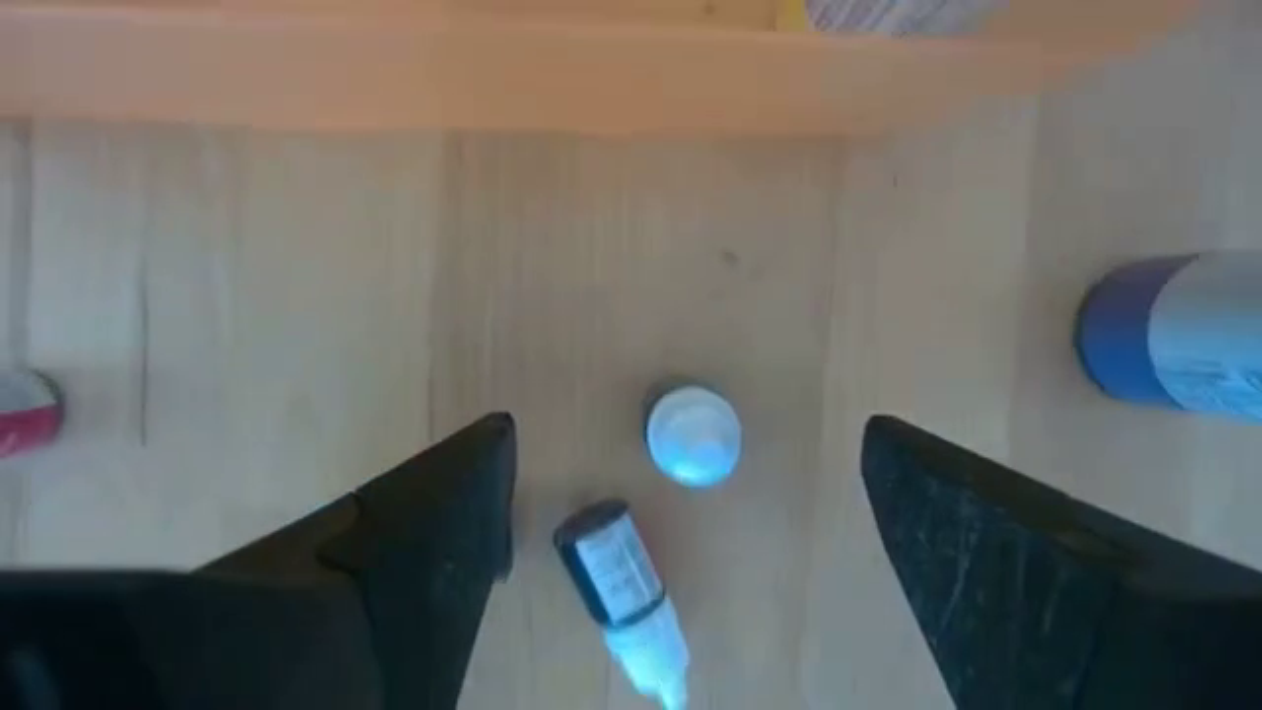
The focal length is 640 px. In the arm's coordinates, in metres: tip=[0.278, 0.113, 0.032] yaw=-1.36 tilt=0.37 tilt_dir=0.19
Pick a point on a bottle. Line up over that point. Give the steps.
Bottle: pixel (598, 541)
Spot straight below the gripper: (678, 441)
Error right in the picture ≈ -0.017 m
Error up in the picture ≈ -0.022 m
Picture right, in the arm's axes = (cos(yaw), sin(yaw)) = (cos(-1.36), sin(-1.36)) = (0.209, -0.978)
Picture up, in the arm's axes = (-sin(yaw), cos(yaw)) = (0.978, 0.209)
Move = error right × picture right + error up × picture up = -0.017 × (0.209, -0.978) + (-0.022) × (0.978, 0.209) = (-0.025, 0.012) m
New position = tip + move = (0.278, 0.113) + (-0.025, 0.012) = (0.253, 0.125) m
Distance to move = √((-0.025)² + 0.012²) = 0.028 m
Lined up before moving (within 0.02 m)? 0.028 ≥ 0.02, so no
